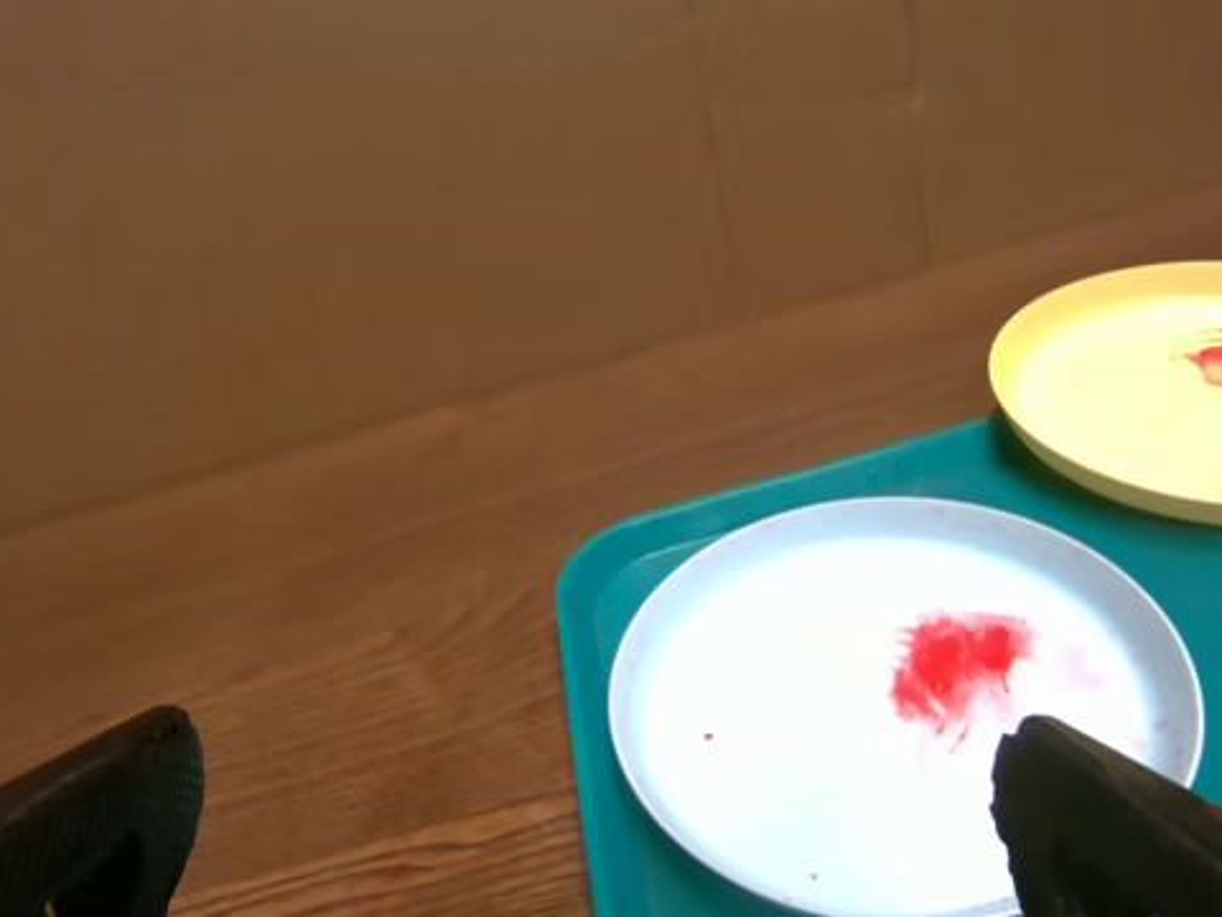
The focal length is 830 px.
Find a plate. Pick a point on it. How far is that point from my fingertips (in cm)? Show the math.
Where the fingertips would meet: at (593, 754), depth: about 9.5 cm
Plate: at (884, 622), depth: about 31.9 cm
Ahead = object depth - fingertip depth = 31.9 - 9.5 = 22.4 cm
Right of the fingertips: about 11.0 cm
Down from the fingertips: about 2.9 cm
Straight-line distance = sqrt(ahead^2 + right^2 + down^2) = sqrt(22.4^2 + 11.0^2 + 2.9^2) = 25.1 cm
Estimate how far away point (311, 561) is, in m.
0.478
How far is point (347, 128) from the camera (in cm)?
53.5
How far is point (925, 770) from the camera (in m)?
0.262
